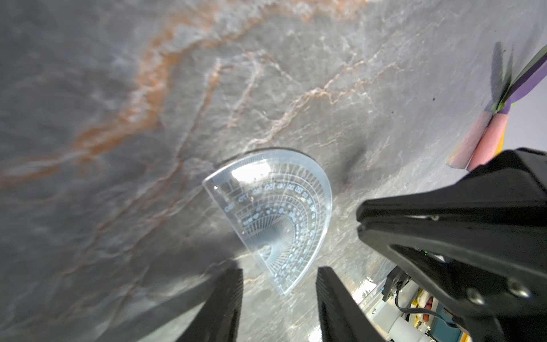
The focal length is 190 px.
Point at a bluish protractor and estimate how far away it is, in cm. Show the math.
Position in the image: (275, 213)
Edge pixels: (240, 239), (327, 178)
Apparent size = √((327 - 240)² + (239 - 178)²) = 106 px
Physical size ≈ 5.7 cm
Distance = focal length × physical size / apparent size = 190 × 5.7 / 106 = 10.2 cm
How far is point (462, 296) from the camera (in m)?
0.091
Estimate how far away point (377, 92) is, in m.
0.110
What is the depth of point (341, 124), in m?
0.102
